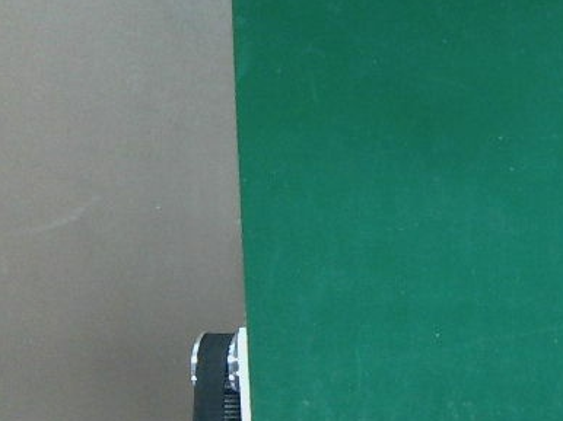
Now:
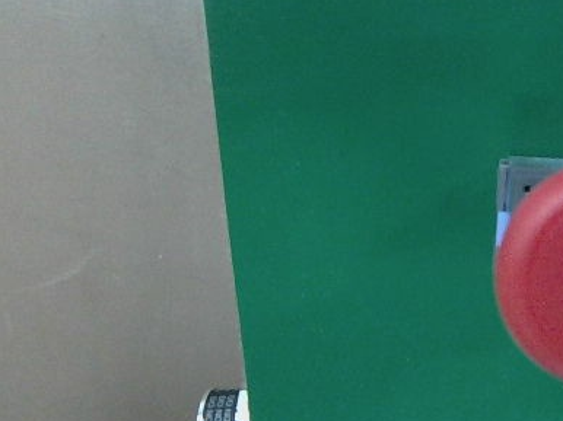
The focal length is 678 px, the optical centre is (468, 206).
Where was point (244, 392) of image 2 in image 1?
[246, 328]
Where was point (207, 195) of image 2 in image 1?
[208, 151]
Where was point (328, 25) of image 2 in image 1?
out of view
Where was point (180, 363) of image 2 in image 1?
[171, 311]
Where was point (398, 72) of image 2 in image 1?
[409, 40]
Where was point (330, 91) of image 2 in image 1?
[346, 53]
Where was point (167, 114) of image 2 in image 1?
[174, 71]
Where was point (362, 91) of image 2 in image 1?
[375, 55]
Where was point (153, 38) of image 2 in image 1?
out of view
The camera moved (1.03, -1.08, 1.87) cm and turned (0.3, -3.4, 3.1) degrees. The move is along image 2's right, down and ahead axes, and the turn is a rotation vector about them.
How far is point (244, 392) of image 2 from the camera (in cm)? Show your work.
Same point in image 1: (246, 328)
Lens distortion: small
Without the rotation = (246, 328) rotated by (-0.3, 3.4, -3.1) degrees = (296, 340)
Disparity in x = 296 - 244 = 52 px
Pixels from centre = 296 - 468 = -172 px
Depth = (focal length · move right - pixels from centre · move ahead) / disparity = (678 · 1.03 - (-172) · 1.87) / 52 = (698.34 - (-321.64)) / 52 = 1019.98 / 52 = 19.6 cm
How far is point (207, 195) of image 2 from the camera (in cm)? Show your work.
Same point in image 1: (208, 151)
Lens distortion: small
Without the rotation = (208, 151) rotated by (-0.3, 3.4, -3.1) degrees = (251, 168)
Disparity in x = 251 - 207 = 44 px
Pixels from centre = 251 - 468 = -217 px
Depth = (focal length · move right - pixels from centre · move ahead) / disparity = (678 · 1.03 - (-217) · 1.87) / 44 = (698.34 - (-405.79)) / 44 = 1104.13 / 44 = 25.1 cm
